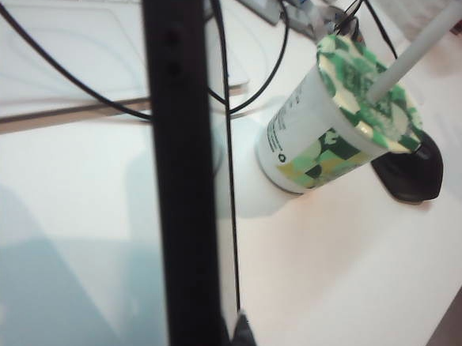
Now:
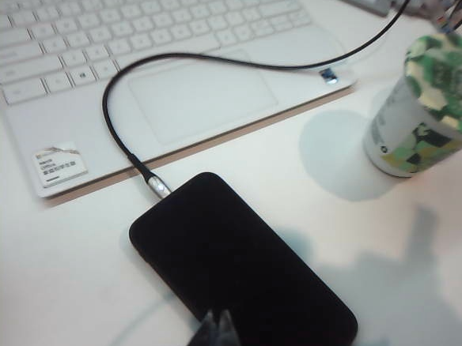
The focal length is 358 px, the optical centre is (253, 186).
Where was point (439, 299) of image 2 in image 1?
[332, 334]
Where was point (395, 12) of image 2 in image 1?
[283, 24]
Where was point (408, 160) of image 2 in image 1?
[307, 173]
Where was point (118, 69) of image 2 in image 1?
out of view
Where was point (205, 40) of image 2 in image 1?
out of view
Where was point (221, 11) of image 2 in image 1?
out of view
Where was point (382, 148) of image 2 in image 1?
[280, 156]
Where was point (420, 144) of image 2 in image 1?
[324, 154]
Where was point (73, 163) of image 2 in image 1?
out of view
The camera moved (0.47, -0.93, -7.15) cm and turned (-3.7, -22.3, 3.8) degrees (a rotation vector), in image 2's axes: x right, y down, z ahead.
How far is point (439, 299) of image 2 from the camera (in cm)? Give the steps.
Same point in image 1: (332, 334)
Lens distortion: small
With the camera's turn undone = (332, 334) rotated by (3.7, 22.3, -3.8) degrees = (508, 321)
Parallax in x = 508 − 439 = 69 px
Pixels from centre = 508 − 253 = 255 px
Depth = (focal length × move right − pixels from centre × move ahead) ÷ parallax = (358 × 0.47 − 255 × (-7.15)) ÷ 69 = (168.26 − (-1823.25)) ÷ 69 = 1991.51 ÷ 69 = 28.9 cm
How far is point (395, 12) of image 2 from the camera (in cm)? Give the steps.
Same point in image 1: (283, 24)
Lens distortion: small
With the camera's turn undone = (283, 24) rotated by (3.7, 22.3, -3.8) degrees = (426, -33)
Parallax in y = -33 − 12 = -45 px
Pixels from centre = -33 − 186 = -219 px
Depth = (focal length × move down − pixels from centre × move ahead) ÷ parallax = (358 × (-0.93) − (-219) × (-7.15)) ÷ (-45) = (-332.94 − 1565.85) ÷ (-45) = -1898.79 ÷ (-45) = 42.2 cm
